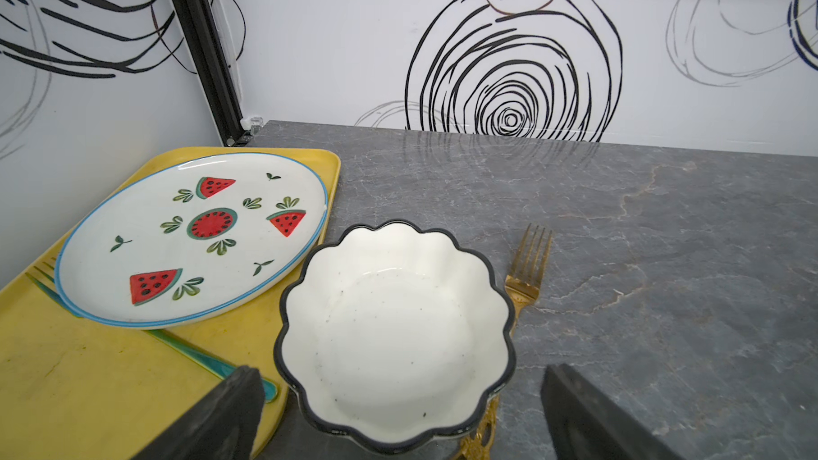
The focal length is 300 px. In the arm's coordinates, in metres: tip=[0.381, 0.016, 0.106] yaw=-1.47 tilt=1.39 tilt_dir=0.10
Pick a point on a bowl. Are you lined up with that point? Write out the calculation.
Bowl: pixel (395, 350)
Where the gripper would land, going straight down: (394, 446)
Error right in the picture ≈ 0.001 m
Error up in the picture ≈ 0.059 m
Picture right, in the arm's axes = (cos(yaw), sin(yaw)) = (cos(-1.47), sin(-1.47)) = (0.101, -0.995)
Picture up, in the arm's axes = (-sin(yaw), cos(yaw)) = (0.995, 0.101)
Move = error right × picture right + error up × picture up = 0.001 × (0.101, -0.995) + 0.059 × (0.995, 0.101) = (0.059, 0.005) m
New position = tip + move = (0.381, 0.016) + (0.059, 0.005) = (0.440, 0.021) m
Distance to move = √(0.059² + 0.005²) = 0.059 m
Lined up (within 0.02 m)? 0.059 ≥ 0.02, so no
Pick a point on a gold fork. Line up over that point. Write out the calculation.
Gold fork: pixel (525, 275)
Where the gripper would land, going straight down: (394, 446)
Error right in the picture ≈ 0.110 m
Error up in the picture ≈ 0.127 m
Picture right, in the arm's axes = (cos(yaw), sin(yaw)) = (cos(-1.47), sin(-1.47)) = (0.101, -0.995)
Picture up, in the arm's axes = (-sin(yaw), cos(yaw)) = (0.995, 0.101)
Move = error right × picture right + error up × picture up = 0.110 × (0.101, -0.995) + 0.127 × (0.995, 0.101) = (0.137, -0.097) m
New position = tip + move = (0.381, 0.016) + (0.137, -0.097) = (0.518, -0.081) m
Distance to move = √(0.137² + (-0.097)²) = 0.168 m
Lined up before moving (within 0.02 m)? 0.168 ≥ 0.02, so no
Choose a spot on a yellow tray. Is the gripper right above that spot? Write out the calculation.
Yellow tray: pixel (80, 388)
Where the gripper would land, going straight down: (394, 446)
Error right in the picture ≈ -0.190 m
Error up in the picture ≈ 0.037 m
Picture right, in the arm's axes = (cos(yaw), sin(yaw)) = (cos(-1.47), sin(-1.47)) = (0.101, -0.995)
Picture up, in the arm's axes = (-sin(yaw), cos(yaw)) = (0.995, 0.101)
Move = error right × picture right + error up × picture up = -0.190 × (0.101, -0.995) + 0.037 × (0.995, 0.101) = (0.018, 0.193) m
New position = tip + move = (0.381, 0.016) + (0.018, 0.193) = (0.399, 0.209) m
Distance to move = √(0.018² + 0.193²) = 0.194 m
Lined up (within 0.02 m)? 0.194 ≥ 0.02, so no
